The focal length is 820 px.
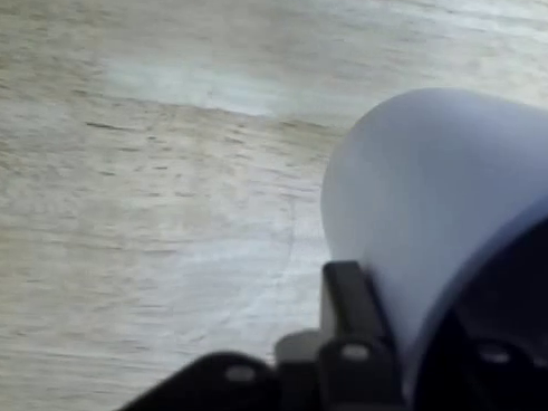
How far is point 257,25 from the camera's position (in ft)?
1.04

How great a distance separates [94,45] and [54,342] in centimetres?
12.5

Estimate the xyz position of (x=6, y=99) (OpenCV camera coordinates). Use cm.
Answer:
(-10.4, -4.1, 31.2)

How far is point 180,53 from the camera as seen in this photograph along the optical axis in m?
0.32

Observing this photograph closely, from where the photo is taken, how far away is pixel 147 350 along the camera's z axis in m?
0.35

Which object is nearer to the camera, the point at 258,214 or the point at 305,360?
the point at 305,360

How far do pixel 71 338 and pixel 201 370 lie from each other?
235 mm

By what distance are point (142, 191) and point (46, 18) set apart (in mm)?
76

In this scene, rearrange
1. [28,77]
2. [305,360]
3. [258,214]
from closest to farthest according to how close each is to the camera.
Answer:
[305,360]
[28,77]
[258,214]

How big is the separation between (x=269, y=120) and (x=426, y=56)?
0.07 meters

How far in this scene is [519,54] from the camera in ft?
1.09

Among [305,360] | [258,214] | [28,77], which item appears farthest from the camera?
[258,214]

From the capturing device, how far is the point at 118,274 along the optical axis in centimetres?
33.6

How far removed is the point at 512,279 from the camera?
0.24m

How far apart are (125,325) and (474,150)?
219 mm

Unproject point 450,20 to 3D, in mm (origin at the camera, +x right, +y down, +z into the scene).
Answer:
(68, -72, 325)

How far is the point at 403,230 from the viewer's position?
0.16 meters

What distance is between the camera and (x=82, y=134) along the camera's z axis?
31.9 cm

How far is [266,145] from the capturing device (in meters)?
0.33

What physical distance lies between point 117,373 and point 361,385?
248mm

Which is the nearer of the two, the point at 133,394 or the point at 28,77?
the point at 28,77

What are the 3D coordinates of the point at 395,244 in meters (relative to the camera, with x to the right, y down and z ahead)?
(0.023, 0.008, 0.159)

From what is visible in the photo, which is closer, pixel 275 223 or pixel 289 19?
pixel 289 19
